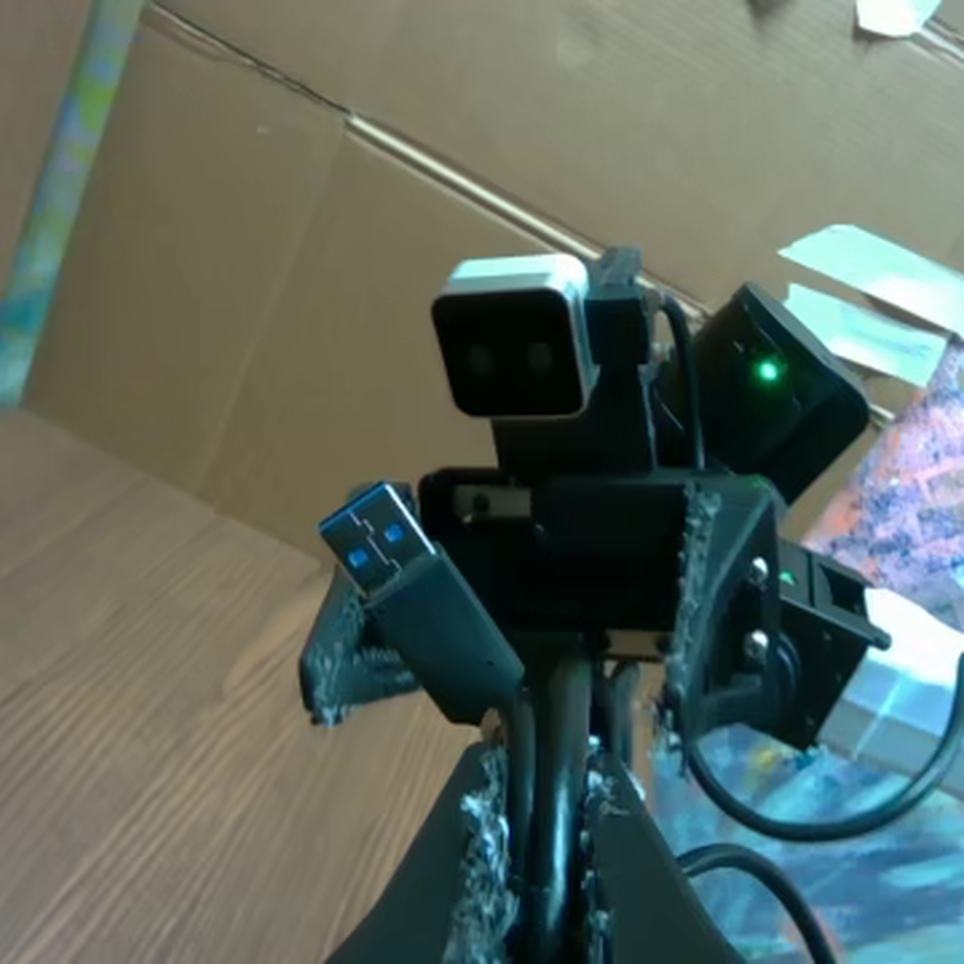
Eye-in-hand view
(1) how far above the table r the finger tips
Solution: 47.6 cm
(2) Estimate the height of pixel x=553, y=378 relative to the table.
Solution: 47.4 cm
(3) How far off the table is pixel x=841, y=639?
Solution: 43.0 cm
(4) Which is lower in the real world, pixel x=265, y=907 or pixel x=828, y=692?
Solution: Pixel x=265, y=907
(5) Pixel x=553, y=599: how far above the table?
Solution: 41.2 cm
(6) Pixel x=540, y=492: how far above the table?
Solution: 44.0 cm
